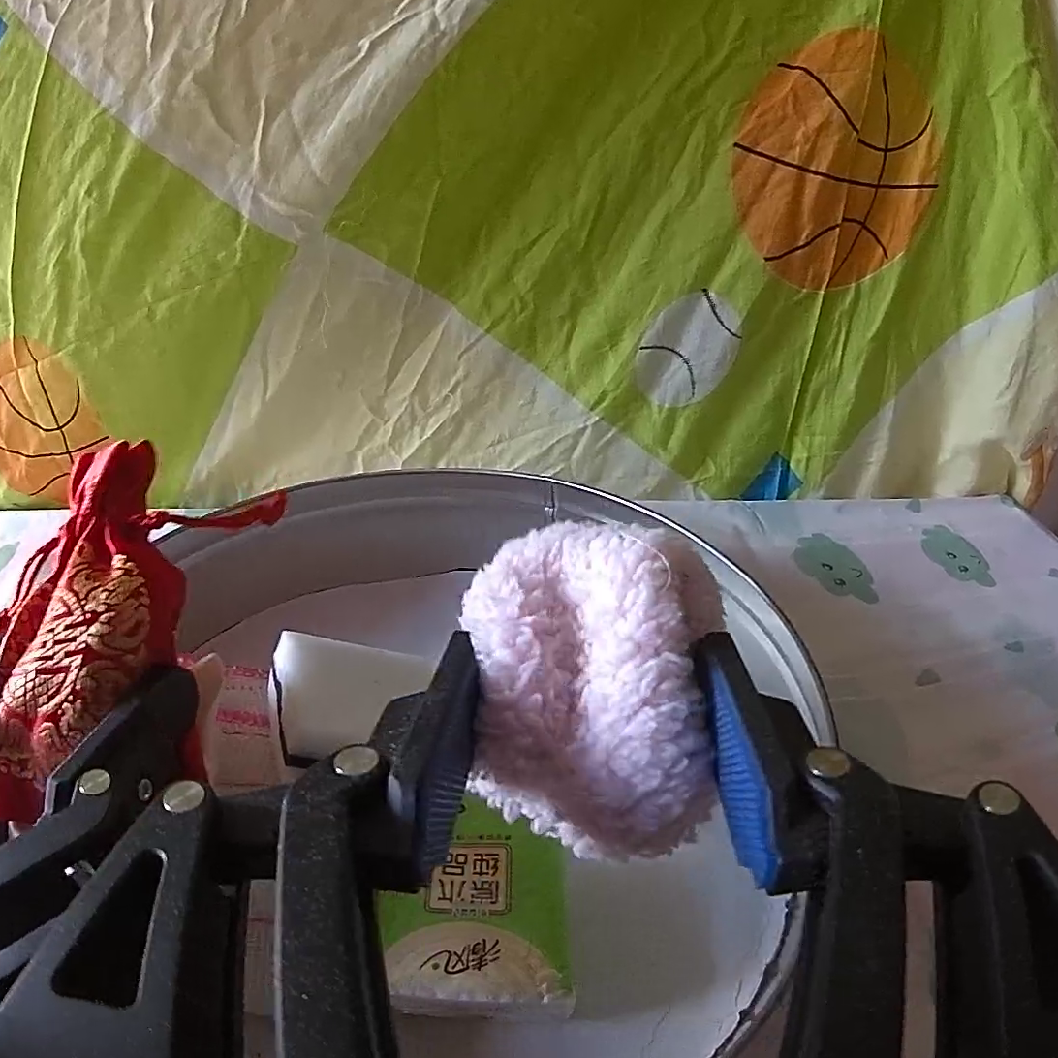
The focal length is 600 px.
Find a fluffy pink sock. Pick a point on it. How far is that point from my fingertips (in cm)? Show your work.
Where the fingertips would meet: at (592, 658), depth: about 12.9 cm
Fluffy pink sock: at (582, 620), depth: about 11.8 cm
Ahead = object depth - fingertip depth = 11.8 - 12.9 = -1.1 cm
Right of the fingertips: about -0.2 cm
Down from the fingertips: about -1.1 cm
Distance = sqrt(ahead^2 + right^2 + down^2) = sqrt((-1.1)^2 + (-0.2)^2 + (-1.1)^2) = 1.6 cm
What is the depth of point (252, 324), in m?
0.293
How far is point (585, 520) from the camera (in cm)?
25.7
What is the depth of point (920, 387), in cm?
34.5
